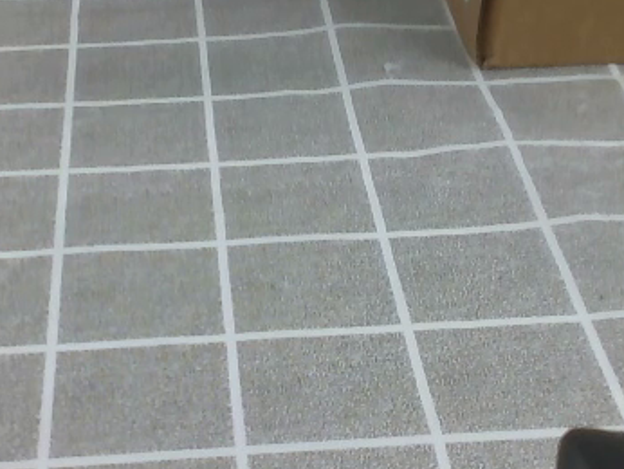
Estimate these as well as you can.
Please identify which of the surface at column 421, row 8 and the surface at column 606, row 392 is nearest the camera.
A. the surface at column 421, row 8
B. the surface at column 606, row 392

B. the surface at column 606, row 392

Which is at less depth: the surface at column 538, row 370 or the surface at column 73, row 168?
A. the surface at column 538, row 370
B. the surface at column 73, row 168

A. the surface at column 538, row 370

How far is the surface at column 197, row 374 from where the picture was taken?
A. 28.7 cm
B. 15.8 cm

A. 28.7 cm

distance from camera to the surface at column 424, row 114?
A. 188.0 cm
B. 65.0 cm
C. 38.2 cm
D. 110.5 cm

C. 38.2 cm

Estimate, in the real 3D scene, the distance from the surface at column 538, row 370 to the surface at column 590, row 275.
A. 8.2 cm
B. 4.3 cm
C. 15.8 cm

B. 4.3 cm

